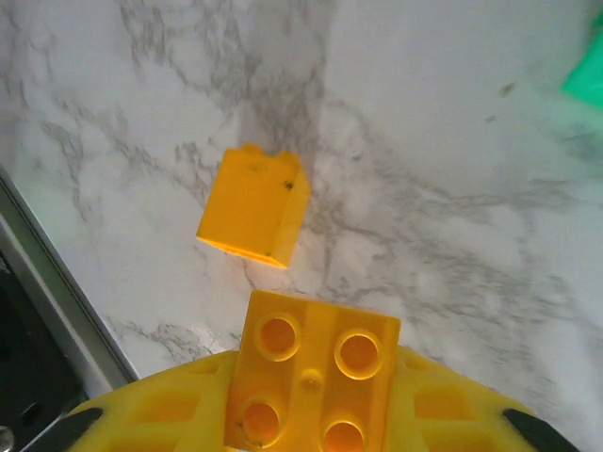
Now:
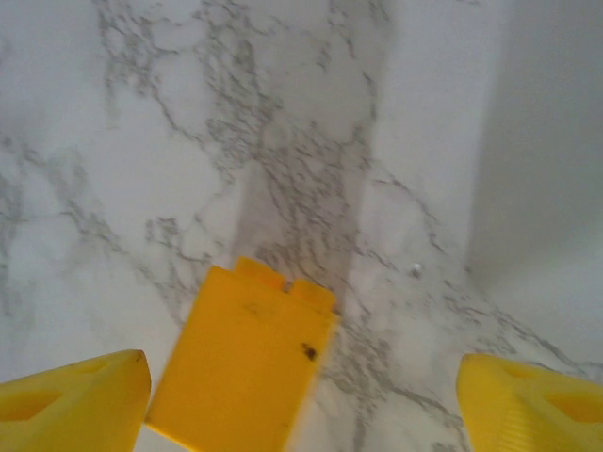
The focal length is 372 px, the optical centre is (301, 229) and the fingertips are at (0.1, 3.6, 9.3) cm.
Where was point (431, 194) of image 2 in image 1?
[364, 108]
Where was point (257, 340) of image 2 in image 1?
[258, 183]
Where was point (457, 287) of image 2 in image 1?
[383, 163]
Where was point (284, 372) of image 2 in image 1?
[274, 198]
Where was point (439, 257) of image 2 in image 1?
[371, 146]
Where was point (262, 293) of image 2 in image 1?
[258, 158]
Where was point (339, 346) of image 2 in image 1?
[311, 208]
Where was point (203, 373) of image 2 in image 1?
[227, 205]
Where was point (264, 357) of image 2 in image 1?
[262, 191]
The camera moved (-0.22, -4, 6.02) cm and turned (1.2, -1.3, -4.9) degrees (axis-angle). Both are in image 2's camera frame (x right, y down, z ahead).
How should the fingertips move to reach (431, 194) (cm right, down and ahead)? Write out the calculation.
Match in image 1: (364, 108)
Lens distortion: small
Without the rotation = (364, 108) rotated by (-1.2, 1.3, 4.9) degrees = (382, 122)
Parallax in y = 122 - 194 = -72 px
Pixels from centre = 122 - 229 = -107 px
Depth = (focal length · move down - pixels from centre · move ahead) / parallax = (372 · (-4) - (-107) · 6.02) / (-72) = (-1488 - (-644.14)) / (-72) = -843.86 / (-72) = 11.7 cm
Right of the camera = (x - centre x) · depth / focal length = (431 - 301) · 11.7 / 372 = 4.1 cm
Down from the camera = (y - centre y) · depth / focal length = (194 - 229) · 11.7 / 372 = -1.1 cm
Offset = (right, down, depth) - fingertips = (4.1, -1.1, 11.7) - (0.1, 3.6, 9.3) = (4.0, -4.7, 2.4) cm
Would the fingertips close on that exact spot? no
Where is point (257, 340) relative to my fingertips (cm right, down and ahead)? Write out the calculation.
Match in image 1: (258, 183)
Lens distortion: small
Without the rotation = (258, 183) rotated by (-1.2, 1.3, 4.9) degrees = (270, 188)
Parallax in y = 188 - 340 = -152 px
Pixels from centre = 188 - 229 = -41 px
Depth = (focal length · move down - pixels from centre · move ahead) / parallax = (372 · (-4) - (-41) · 6.02) / (-152) = (-1488 - (-246.82)) / (-152) = -1241.18 / (-152) = 8.2 cm
Right of the camera = (x - centre x) · depth / focal length = (257 - 301) · 8.2 / 372 = -1.0 cm
Down from the camera = (y - centre y) · depth / focal length = (340 - 229) · 8.2 / 372 = 2.4 cm
Offset = (right, down, depth) - fingertips = (-1.0, 2.4, 8.2) - (0.1, 3.6, 9.3) = (-1.1, -1.2, -1.1) cm
Would the fingertips close on that exact spot? maybe
